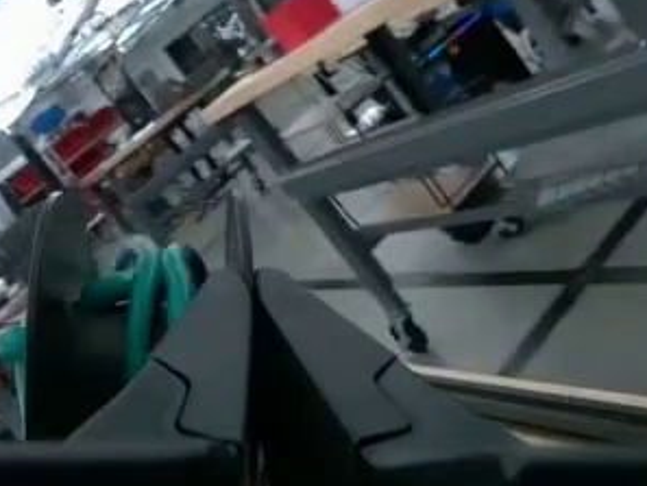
[INFO] range the surface at column 1, row 53 to the surface at column 397, row 73: 3.71 meters.
[INFO] nearer the camera, the surface at column 412, row 199 or the surface at column 1, row 53: The surface at column 412, row 199.
[INFO] farther target (the surface at column 397, row 73, the surface at column 72, row 66): The surface at column 72, row 66.
[INFO] lens-to-surface at column 502, row 297 distance: 2.28 meters.
